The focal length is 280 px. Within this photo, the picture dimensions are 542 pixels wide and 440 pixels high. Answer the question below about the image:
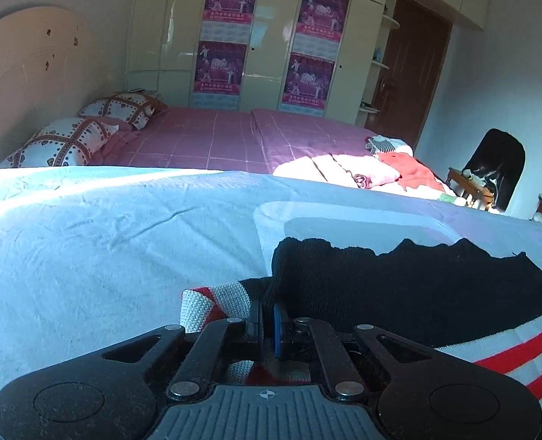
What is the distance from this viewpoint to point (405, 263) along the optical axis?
0.21 m

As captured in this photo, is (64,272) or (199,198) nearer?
(64,272)

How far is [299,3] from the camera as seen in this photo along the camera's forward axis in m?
1.79

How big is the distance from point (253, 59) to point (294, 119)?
0.88 m

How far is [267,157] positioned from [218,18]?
158.4 cm

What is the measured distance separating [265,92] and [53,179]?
7.428 ft

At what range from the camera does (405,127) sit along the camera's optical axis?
10.200 feet

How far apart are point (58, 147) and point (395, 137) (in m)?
3.43

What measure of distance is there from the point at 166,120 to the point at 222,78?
3.088 feet

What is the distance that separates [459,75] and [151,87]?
130.13 inches

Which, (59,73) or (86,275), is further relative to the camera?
(59,73)

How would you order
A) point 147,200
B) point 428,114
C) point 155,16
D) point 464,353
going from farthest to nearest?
1. point 428,114
2. point 155,16
3. point 147,200
4. point 464,353

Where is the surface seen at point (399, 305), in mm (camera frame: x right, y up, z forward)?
(80, -52, 156)

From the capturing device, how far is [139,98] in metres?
1.32

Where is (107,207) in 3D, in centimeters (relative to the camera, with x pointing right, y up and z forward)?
(-13.9, 1.3, 21.2)

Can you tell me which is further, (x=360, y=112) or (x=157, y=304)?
(x=360, y=112)

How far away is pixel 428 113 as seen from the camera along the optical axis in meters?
3.03

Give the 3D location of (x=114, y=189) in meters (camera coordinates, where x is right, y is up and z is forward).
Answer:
(-0.148, 0.031, 0.237)

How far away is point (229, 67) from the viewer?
2058 mm

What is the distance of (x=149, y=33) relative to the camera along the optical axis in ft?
5.70

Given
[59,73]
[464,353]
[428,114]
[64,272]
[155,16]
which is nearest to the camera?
[464,353]

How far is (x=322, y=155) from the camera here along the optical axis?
44.28 inches

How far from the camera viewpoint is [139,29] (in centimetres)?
168.6
